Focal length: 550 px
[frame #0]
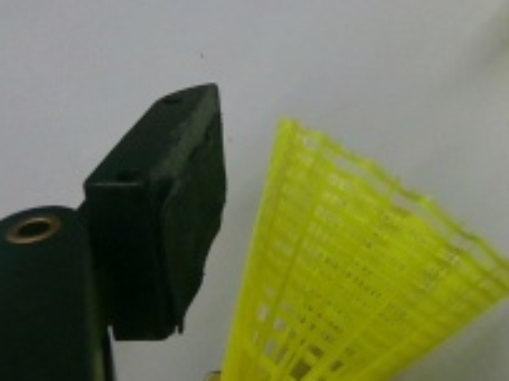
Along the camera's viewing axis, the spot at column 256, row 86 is 7.2 inches out.
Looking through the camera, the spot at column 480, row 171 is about 6.0 inches away.
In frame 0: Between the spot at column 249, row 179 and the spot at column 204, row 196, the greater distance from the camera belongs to the spot at column 249, row 179.
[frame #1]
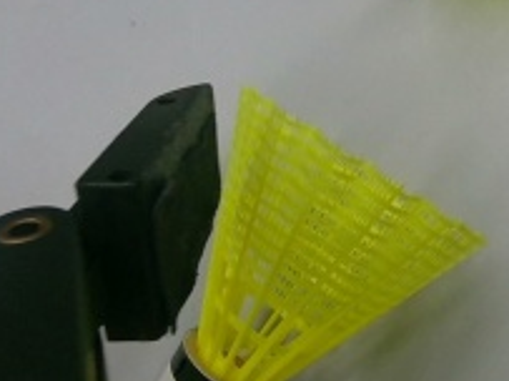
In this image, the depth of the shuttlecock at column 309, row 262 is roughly 4.4 inches.
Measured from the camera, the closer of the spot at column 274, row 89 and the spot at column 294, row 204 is the spot at column 294, row 204.
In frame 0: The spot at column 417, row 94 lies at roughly 6.6 inches from the camera.
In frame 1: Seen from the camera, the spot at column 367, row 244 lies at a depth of 4.2 inches.
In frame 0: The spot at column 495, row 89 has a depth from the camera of 6.4 inches.
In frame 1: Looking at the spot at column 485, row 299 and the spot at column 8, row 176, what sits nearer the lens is the spot at column 485, row 299.
